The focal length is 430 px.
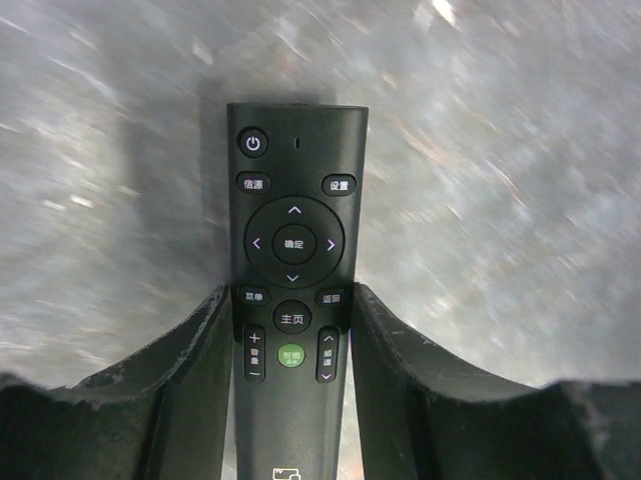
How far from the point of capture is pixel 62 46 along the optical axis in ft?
0.35

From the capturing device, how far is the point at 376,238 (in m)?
0.16

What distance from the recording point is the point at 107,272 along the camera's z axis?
0.440 ft

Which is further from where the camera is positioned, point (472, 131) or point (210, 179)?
point (472, 131)

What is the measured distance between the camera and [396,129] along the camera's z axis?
14.5 centimetres

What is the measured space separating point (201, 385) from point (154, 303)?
0.08m

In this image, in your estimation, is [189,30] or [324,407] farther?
[324,407]

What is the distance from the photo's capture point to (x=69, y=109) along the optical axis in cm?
11.4

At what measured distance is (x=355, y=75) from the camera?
134 mm

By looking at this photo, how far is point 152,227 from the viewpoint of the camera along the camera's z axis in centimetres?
13.3

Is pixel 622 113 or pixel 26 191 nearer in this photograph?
pixel 26 191

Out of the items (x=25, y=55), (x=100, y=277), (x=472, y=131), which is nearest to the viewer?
(x=25, y=55)

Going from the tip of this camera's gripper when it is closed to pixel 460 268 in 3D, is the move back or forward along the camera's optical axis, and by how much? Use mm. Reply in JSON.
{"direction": "forward", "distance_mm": 28}

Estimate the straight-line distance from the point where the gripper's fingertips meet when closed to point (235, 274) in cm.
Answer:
2.6

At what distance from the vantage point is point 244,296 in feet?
0.43

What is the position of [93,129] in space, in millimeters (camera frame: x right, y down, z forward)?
(-64, -31, 117)

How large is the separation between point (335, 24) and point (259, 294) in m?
0.08

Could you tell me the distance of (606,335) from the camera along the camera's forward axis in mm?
223

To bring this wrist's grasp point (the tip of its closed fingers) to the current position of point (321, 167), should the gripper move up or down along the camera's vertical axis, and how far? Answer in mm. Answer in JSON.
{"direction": "up", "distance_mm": 39}

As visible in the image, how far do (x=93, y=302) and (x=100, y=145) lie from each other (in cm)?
5.1

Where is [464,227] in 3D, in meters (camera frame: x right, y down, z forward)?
(0.055, -0.005, 0.170)

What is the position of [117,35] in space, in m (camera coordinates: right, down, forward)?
(-0.054, -0.054, 0.111)

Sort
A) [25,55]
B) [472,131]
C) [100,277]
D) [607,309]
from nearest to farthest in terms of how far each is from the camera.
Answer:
1. [25,55]
2. [100,277]
3. [472,131]
4. [607,309]

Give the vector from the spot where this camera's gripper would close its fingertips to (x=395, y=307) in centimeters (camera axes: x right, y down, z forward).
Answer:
(3.9, 0.8, 2.6)

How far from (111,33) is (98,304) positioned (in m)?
0.08

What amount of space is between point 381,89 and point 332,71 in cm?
1.7

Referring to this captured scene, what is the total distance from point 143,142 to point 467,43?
0.11 metres
